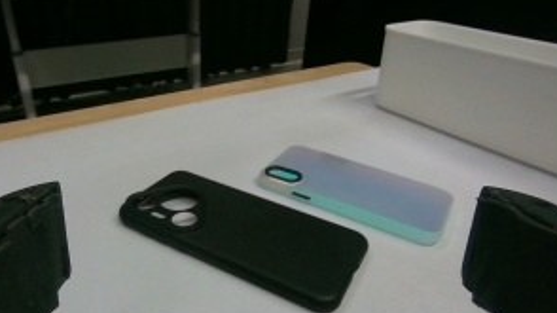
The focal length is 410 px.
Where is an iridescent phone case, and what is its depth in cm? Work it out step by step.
Pixel: (396, 203)
Opposite edges: (271, 163), (443, 220)
Size in pixels = √((443 - 271)² + (220 - 163)²) = 181 px
Physical size ≈ 14.2 cm
Distance from the camera = focal length · physical size / size in pixels = 410 · 14.2 / 181 = 32.2 cm
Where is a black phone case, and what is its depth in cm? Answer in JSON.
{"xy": [292, 253], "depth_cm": 25.9}
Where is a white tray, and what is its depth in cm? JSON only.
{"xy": [527, 95], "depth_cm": 37.4}
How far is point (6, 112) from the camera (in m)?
1.783
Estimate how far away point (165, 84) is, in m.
2.300
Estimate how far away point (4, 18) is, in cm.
144.9
